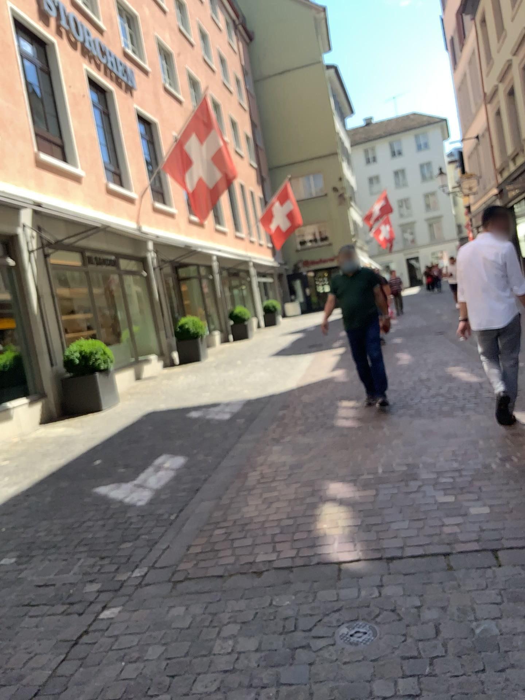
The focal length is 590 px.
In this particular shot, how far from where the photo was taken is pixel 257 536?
10.9 feet

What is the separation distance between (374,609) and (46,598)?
1683 mm

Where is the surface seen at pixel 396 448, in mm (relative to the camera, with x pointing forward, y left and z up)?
(4418, -991, -749)

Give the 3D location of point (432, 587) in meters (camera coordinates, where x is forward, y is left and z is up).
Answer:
(2.44, -0.69, -0.99)

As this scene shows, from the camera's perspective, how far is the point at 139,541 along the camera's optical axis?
353 centimetres

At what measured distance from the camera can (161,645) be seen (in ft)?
7.82

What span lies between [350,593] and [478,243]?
3022mm

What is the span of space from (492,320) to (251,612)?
9.70 ft

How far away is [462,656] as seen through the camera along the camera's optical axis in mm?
1986

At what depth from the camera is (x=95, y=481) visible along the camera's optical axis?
4.98 m

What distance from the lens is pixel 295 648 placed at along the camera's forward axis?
2.19 metres

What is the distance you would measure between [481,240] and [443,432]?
1498 mm

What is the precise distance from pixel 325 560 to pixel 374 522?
0.45 m

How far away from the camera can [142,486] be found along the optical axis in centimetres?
463

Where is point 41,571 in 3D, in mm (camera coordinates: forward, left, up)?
(3346, 1256, -1262)

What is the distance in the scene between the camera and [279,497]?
387cm

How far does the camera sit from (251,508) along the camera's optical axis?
3.76 m
